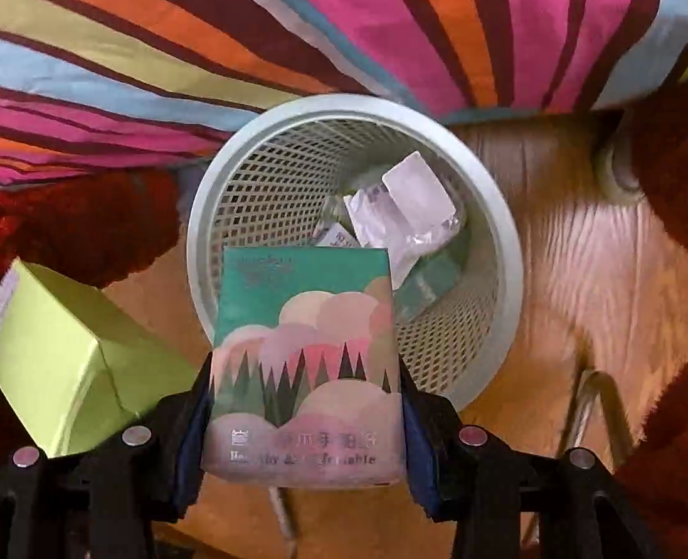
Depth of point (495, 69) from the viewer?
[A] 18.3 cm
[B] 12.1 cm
A

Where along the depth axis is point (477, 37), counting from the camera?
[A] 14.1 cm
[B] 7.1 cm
A

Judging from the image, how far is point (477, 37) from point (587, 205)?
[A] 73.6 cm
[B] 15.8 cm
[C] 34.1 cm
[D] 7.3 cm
C

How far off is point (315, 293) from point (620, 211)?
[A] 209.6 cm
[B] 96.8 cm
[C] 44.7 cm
C

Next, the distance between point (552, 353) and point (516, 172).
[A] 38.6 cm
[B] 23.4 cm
B

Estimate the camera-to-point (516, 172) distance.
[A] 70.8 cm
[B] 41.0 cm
B

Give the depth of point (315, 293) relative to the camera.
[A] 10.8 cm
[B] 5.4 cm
A

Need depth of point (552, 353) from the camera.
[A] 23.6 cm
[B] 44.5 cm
B

